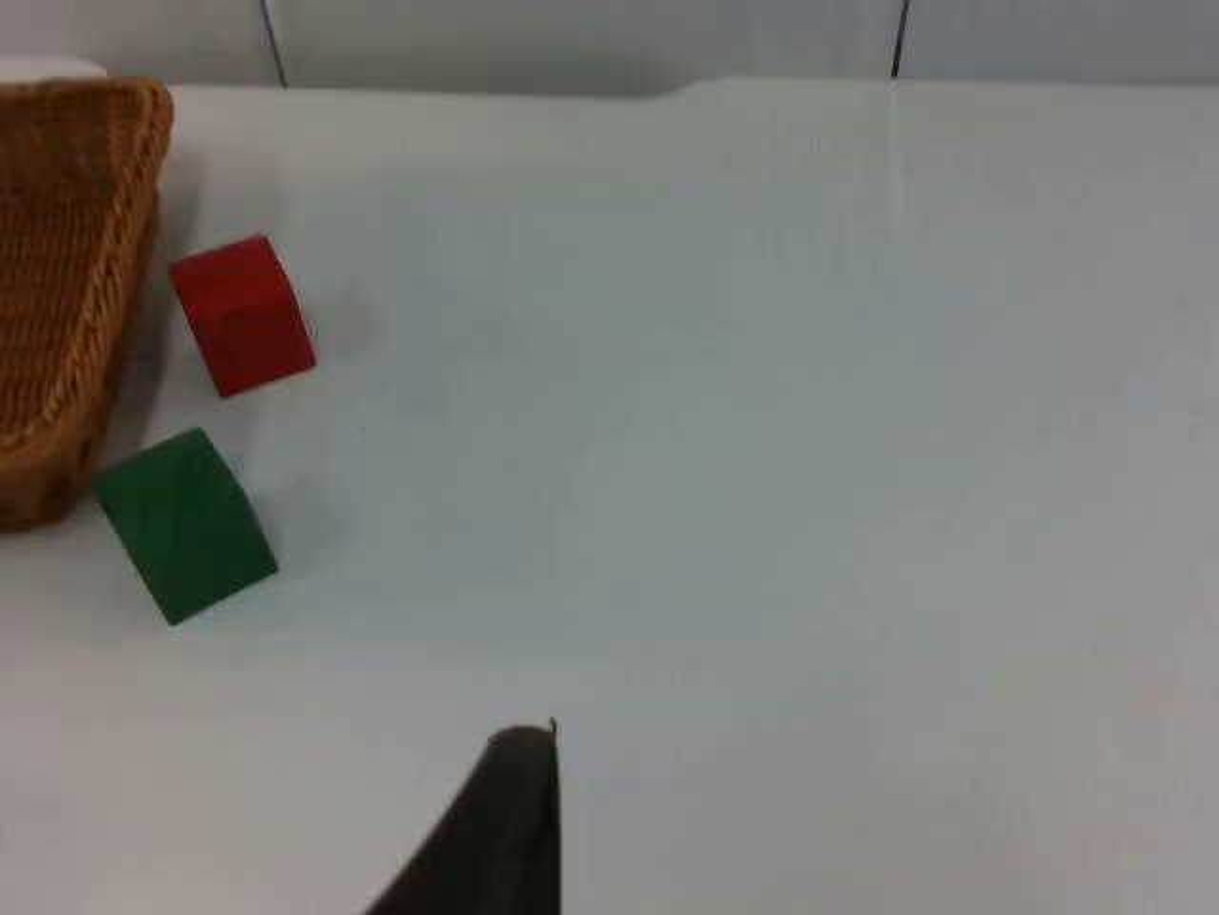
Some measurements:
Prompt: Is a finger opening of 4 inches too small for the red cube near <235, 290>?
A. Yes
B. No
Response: B.

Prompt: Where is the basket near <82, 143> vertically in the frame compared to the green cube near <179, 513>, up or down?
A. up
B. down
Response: A.

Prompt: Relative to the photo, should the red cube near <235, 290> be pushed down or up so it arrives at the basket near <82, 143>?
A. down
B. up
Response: B.

